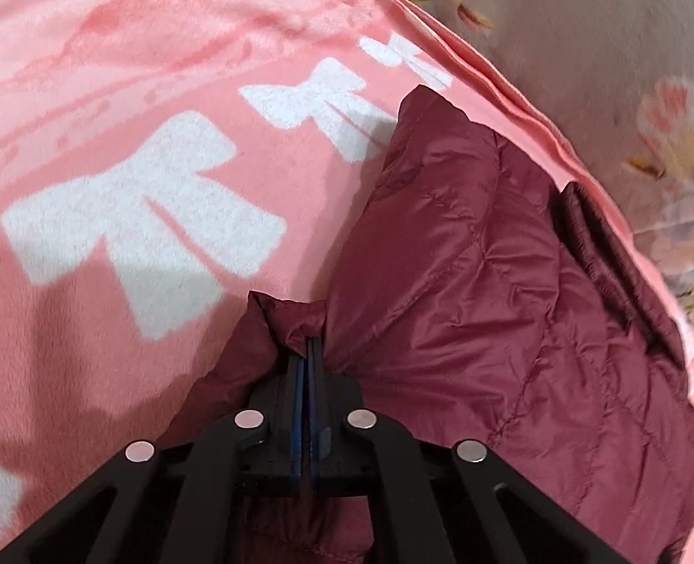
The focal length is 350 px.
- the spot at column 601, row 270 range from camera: 8 in.
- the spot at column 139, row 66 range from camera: 6 in.
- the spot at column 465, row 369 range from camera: 4 in.
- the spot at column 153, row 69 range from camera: 6 in.
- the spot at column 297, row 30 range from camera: 9 in.
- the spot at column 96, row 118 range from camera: 5 in.
